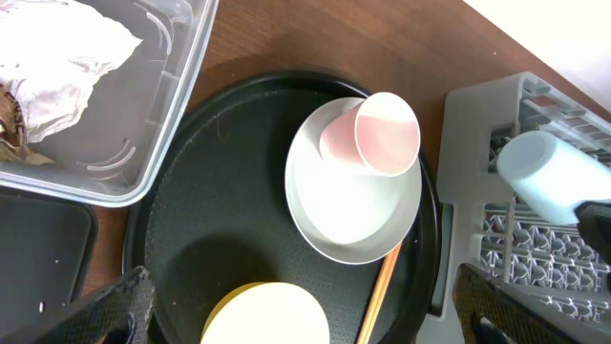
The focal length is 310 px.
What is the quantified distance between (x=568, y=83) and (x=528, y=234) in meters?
0.37

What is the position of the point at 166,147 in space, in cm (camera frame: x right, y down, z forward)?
(-8.5, -1.5, 18.7)

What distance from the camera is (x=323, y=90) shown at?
354 millimetres

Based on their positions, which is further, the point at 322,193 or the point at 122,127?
the point at 322,193

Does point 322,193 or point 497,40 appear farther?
point 497,40

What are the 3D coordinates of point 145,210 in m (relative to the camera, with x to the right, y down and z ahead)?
(-0.137, 0.032, 0.262)

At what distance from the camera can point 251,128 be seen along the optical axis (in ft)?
1.04

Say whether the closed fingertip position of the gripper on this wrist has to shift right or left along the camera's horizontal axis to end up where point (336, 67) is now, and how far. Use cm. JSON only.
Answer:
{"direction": "right", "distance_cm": 3.7}

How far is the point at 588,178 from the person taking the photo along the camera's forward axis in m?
0.30

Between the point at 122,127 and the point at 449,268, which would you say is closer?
the point at 122,127

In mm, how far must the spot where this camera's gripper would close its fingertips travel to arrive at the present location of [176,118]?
140

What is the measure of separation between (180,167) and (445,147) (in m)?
0.35

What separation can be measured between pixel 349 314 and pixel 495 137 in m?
0.28

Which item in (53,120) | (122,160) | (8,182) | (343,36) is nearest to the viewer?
(8,182)

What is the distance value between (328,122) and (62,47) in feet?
0.78

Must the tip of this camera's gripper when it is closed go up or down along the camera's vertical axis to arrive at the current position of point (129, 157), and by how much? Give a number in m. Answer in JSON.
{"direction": "up", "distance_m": 0.047}

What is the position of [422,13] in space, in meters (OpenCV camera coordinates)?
(0.169, -0.233, 0.451)

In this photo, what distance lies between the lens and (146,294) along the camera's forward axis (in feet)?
0.30

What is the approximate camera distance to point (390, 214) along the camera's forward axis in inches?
15.34

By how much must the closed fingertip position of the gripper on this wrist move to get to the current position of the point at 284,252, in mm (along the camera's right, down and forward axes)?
(-23, 50, 231)

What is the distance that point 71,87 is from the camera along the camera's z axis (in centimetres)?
22.9

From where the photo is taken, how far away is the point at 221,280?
0.29 metres

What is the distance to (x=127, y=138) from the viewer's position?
0.26 meters

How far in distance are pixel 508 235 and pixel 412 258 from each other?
11.4 cm

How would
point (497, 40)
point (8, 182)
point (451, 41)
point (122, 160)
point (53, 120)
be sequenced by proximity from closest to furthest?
1. point (8, 182)
2. point (53, 120)
3. point (122, 160)
4. point (451, 41)
5. point (497, 40)

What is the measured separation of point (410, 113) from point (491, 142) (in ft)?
0.53

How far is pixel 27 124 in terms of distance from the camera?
0.719 ft
